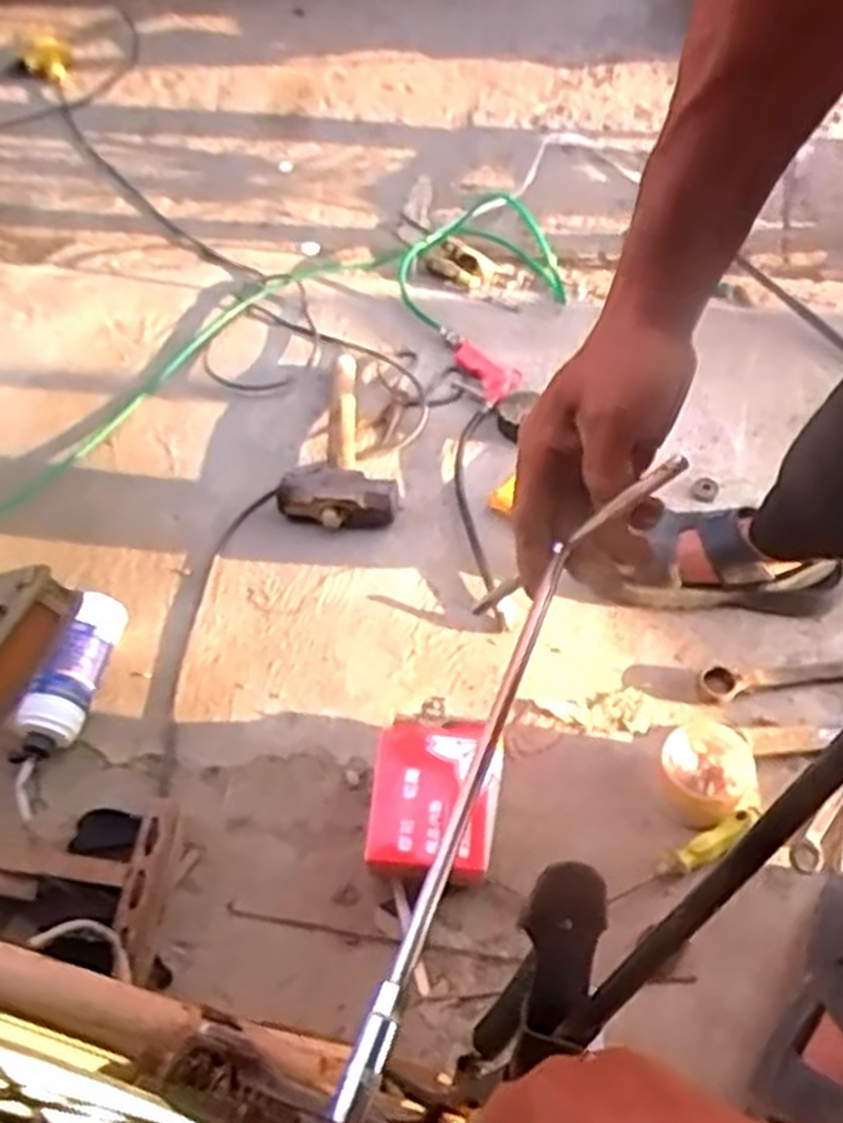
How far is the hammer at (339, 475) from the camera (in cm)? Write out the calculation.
Opposite edges: (340, 354), (340, 529)
Real size across the view ≈ 23.1 cm
Apparent size = 529 - 354 = 175 px
Focal length ≈ 880 px
Depth = focal length * real size / apparent size = 880 * 23.1 / 175 = 116.2 cm
